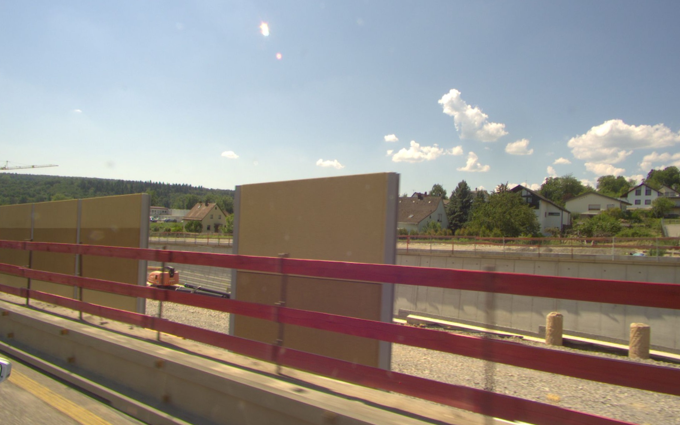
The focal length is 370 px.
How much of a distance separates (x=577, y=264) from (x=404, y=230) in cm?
3170

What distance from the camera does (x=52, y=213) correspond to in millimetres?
17788

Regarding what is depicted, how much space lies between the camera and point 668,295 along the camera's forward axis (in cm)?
2214

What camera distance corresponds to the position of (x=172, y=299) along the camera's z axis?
30635mm

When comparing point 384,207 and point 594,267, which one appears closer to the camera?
point 384,207

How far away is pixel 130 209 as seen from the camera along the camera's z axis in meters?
14.1

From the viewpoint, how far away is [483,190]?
6883 centimetres

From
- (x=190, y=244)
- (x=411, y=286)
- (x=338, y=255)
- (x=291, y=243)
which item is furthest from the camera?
(x=190, y=244)

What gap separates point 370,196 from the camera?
341 inches

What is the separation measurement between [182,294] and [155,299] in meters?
2.30

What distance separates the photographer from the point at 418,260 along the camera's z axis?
30419mm

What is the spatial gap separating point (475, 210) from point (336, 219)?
63855mm

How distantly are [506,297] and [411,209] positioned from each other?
146 feet

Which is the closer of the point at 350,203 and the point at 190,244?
the point at 350,203

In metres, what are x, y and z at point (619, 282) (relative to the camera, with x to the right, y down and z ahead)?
(17.80, 4.26, 23.54)

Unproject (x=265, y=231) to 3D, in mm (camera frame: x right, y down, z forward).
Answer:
(-2110, 517, 10402)

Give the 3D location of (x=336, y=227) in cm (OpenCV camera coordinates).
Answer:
(-8, 36, 914)

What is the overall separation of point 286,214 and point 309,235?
94 cm

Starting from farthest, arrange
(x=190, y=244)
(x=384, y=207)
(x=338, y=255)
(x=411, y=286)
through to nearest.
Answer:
(x=190, y=244) > (x=411, y=286) > (x=338, y=255) > (x=384, y=207)

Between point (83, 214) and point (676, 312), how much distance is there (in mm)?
32151

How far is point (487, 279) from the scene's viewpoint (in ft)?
90.3

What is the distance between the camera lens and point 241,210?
1096 centimetres

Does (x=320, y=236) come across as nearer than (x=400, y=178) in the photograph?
No
